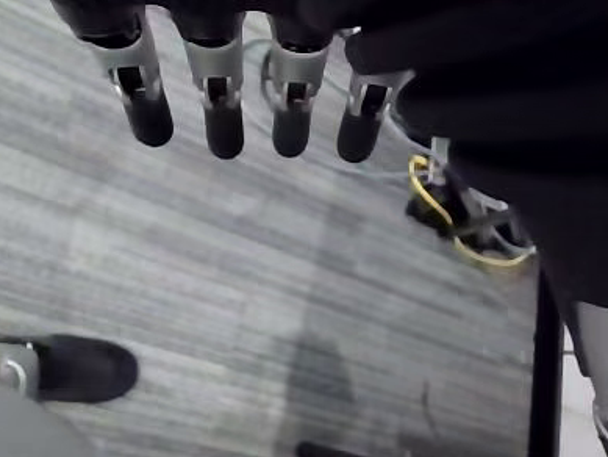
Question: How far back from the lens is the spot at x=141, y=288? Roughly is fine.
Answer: 22 inches

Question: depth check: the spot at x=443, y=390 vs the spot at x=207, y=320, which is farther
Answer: the spot at x=443, y=390

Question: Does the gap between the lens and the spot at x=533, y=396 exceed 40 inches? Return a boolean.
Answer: false

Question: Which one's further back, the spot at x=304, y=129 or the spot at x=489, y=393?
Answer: the spot at x=489, y=393

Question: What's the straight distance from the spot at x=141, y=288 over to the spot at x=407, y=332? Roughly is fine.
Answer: 16 inches

